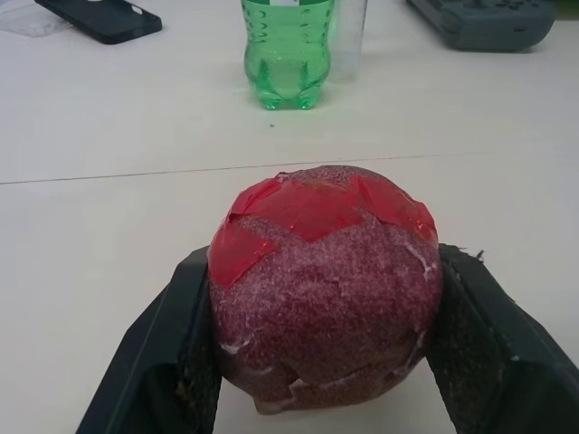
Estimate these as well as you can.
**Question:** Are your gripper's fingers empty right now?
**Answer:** No, they're holding something.

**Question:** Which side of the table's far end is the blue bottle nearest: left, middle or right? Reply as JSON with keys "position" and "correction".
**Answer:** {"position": "middle", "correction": "The bottle is green, not blue."}

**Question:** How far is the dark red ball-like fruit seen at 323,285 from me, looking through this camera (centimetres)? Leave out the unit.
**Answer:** 6.3

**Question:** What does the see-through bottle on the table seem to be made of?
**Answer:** Plastic

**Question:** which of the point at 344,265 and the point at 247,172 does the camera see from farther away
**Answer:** point at 247,172

